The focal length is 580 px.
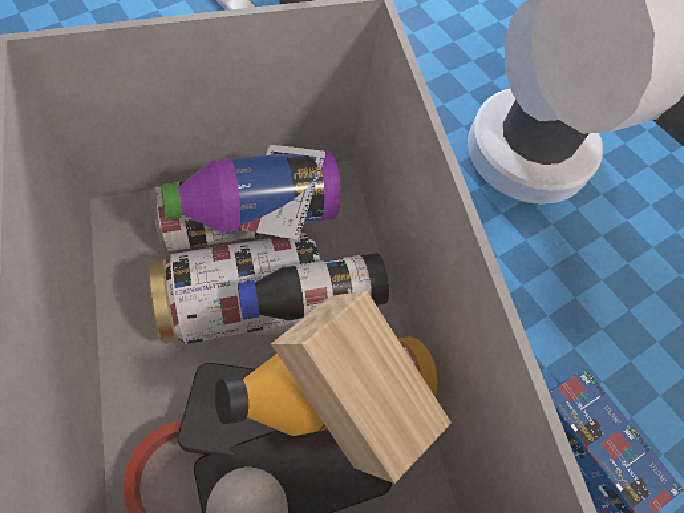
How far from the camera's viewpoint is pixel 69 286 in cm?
47.1

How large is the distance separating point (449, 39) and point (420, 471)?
21.00 inches

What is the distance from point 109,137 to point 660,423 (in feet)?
1.89

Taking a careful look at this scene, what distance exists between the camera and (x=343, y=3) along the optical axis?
45.8 centimetres

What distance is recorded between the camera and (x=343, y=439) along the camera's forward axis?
38.5 cm

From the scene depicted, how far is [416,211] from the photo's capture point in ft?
1.56

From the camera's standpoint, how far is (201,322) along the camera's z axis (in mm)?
490

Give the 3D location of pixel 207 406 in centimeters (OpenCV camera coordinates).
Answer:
(-11.4, 12.6, 49.0)

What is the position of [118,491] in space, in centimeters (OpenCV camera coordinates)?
(-18.7, 19.6, 48.3)

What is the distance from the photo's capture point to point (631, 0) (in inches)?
13.17

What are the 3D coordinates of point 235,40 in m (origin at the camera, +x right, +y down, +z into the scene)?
(-0.086, -0.174, 0.462)

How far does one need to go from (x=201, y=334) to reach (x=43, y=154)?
195mm

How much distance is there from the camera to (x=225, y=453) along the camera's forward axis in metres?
0.47

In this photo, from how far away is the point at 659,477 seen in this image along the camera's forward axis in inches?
19.24

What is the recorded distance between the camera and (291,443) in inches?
18.45
